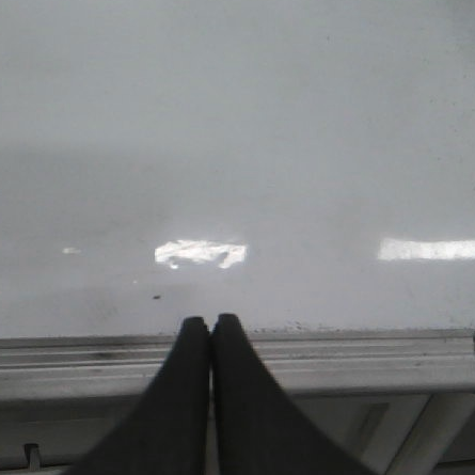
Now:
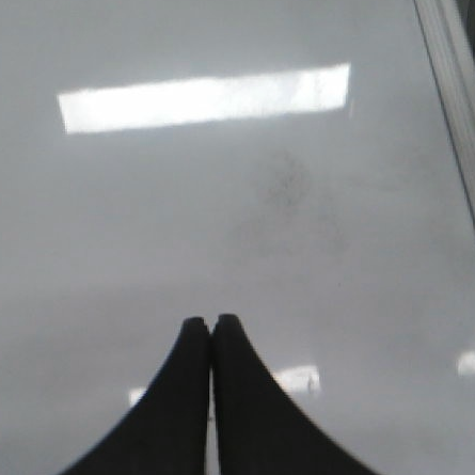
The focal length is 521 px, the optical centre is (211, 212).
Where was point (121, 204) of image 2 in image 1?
out of view
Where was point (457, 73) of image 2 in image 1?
out of view
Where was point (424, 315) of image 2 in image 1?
[417, 88]
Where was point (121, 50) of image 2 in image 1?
out of view
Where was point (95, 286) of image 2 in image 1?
out of view
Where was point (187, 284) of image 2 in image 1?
[137, 5]
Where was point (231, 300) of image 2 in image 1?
[191, 35]
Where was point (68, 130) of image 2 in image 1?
out of view
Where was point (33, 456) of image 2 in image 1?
out of view
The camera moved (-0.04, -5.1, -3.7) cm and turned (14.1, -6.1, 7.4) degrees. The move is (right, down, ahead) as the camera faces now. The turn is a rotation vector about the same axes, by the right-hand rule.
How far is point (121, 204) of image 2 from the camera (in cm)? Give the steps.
Same point in image 1: out of view, so can't triangulate
Estimated depth ≈ 22.5 cm
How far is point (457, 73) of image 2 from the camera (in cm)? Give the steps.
Same point in image 1: out of view, so can't triangulate
Estimated depth ≈ 24.5 cm
